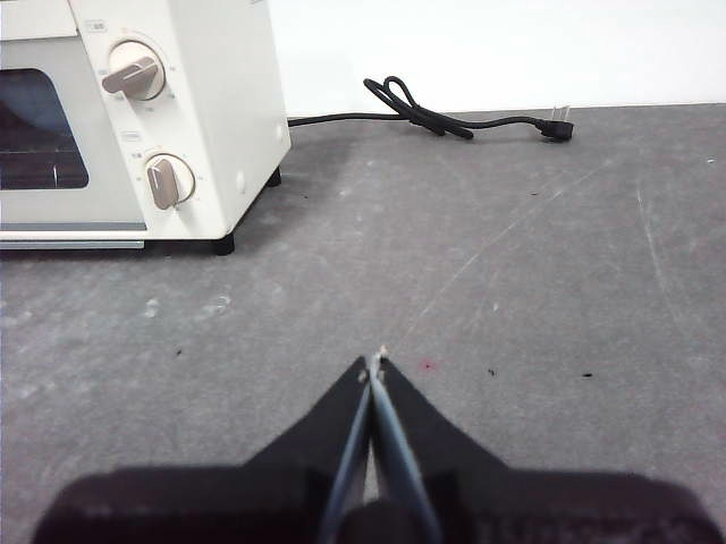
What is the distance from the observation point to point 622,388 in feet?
0.907

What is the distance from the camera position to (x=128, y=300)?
37.8 cm

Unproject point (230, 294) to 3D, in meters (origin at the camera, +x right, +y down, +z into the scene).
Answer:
(-0.104, 0.018, 0.377)

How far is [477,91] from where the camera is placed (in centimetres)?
70.0

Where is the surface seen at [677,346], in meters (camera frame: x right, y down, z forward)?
(0.178, 0.044, 0.300)

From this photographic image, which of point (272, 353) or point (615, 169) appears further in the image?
point (615, 169)

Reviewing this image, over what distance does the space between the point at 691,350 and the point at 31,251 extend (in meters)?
0.514

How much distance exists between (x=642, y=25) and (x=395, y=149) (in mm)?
345

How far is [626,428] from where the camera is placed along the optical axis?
25.4cm

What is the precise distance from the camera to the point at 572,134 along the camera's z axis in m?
0.612

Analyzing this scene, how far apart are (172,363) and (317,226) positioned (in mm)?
188

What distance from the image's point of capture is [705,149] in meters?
0.546

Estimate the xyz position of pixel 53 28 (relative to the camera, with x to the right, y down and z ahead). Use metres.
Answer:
(-0.198, -0.151, 0.319)

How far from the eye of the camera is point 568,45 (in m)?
0.656

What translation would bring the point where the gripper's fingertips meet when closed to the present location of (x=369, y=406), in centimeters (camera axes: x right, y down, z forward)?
(-0.1, 0.4, -2.2)

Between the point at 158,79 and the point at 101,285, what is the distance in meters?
0.168

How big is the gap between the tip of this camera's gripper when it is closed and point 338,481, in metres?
0.054

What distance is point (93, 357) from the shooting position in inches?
12.91

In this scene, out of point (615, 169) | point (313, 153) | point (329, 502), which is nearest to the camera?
point (329, 502)

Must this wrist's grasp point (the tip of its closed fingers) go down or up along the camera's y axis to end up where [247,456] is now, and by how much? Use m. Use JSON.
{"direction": "down", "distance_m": 0.067}

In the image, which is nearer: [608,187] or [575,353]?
[575,353]

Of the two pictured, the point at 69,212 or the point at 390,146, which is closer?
the point at 69,212

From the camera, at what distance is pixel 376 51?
68.4 cm

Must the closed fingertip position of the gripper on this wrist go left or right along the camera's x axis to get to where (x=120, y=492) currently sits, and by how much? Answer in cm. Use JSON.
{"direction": "left", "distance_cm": 2.6}

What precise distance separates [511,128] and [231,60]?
378 millimetres

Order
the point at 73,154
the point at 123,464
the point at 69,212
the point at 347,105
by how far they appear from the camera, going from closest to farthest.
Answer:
the point at 123,464 < the point at 73,154 < the point at 69,212 < the point at 347,105

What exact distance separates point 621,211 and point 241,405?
1.152 ft
